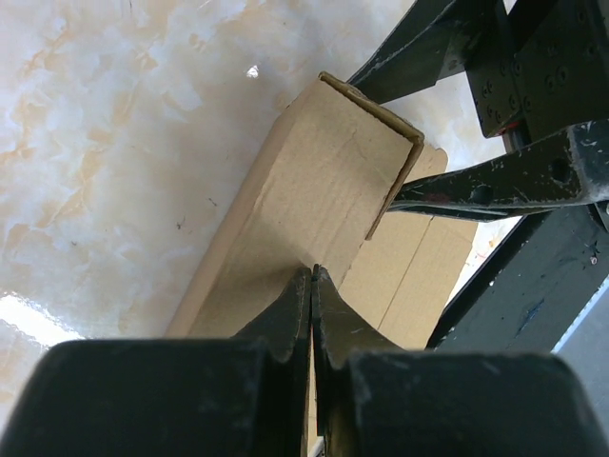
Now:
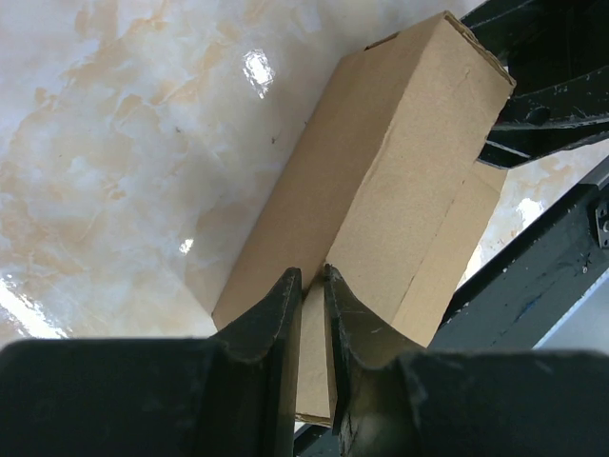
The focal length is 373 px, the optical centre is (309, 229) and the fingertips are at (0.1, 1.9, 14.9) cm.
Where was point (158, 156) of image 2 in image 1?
[60, 273]
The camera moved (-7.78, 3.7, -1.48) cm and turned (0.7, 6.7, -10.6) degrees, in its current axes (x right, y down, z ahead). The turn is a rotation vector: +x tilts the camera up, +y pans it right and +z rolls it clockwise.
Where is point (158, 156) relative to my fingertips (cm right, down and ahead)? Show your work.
Same point in image 1: (60, 273)
Lens distortion: small
Without the rotation = (60, 273) rotated by (-0.7, -6.7, 10.6) degrees = (-14, 227)
Disparity in x = -14 - 158 = -172 px
Pixels from centre = -14 - 309 = -323 px
Depth = (focal length × move right - pixels from centre × move ahead) / disparity = (373 × (-7.78) - (-323) × (-1.48)) / (-172) = (-2901.94 - 478.04) / (-172) = -3379.98 / (-172) = 19.7 cm
Right of the camera = (x - centre x) × depth / focal length = (158 - 309) × 19.7 / 373 = -8.0 cm
Down from the camera = (y - centre y) × depth / focal length = (156 - 229) × 19.7 / 373 = -3.9 cm
From the fingertips = (right, down, depth) - fingertips = (-8.0, -3.9, 19.7) - (0.1, 1.9, 14.9) = (-8.1, -5.8, 4.8) cm
Between the fingers? no
